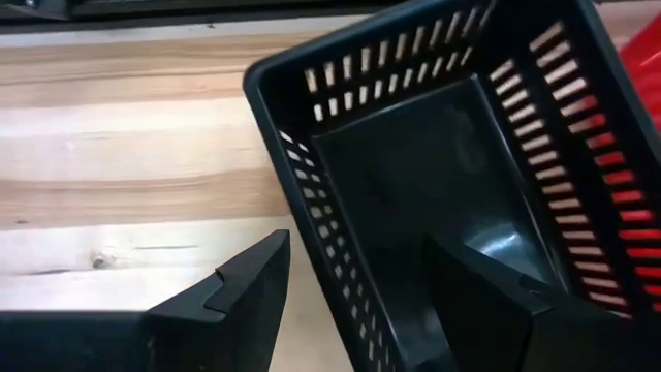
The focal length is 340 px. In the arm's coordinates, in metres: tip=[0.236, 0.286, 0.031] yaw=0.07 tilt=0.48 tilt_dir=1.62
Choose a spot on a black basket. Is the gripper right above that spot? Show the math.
Black basket: pixel (434, 155)
Going straight down, the gripper lands at: (355, 243)
Offset right in the image ≈ 0.039 m
Offset up in the image ≈ 0.040 m
Image right, in the arm's axes = (cos(yaw), sin(yaw)) = (cos(0.07), sin(0.07)) = (0.998, 0.070)
Image up, in the arm's axes = (-sin(yaw), cos(yaw)) = (-0.070, 0.998)
Move = offset right * image right + offset up * image up = 0.039 * (0.998, 0.070) + 0.040 * (-0.070, 0.998) = (0.036, 0.043) m
New position = tip + move = (0.236, 0.286) + (0.036, 0.043) = (0.272, 0.329) m
Distance to move = sqrt(0.036^2 + 0.043^2) = 0.056 m
Lined up (within 0.02 m)? 0.056 >= 0.02, so no
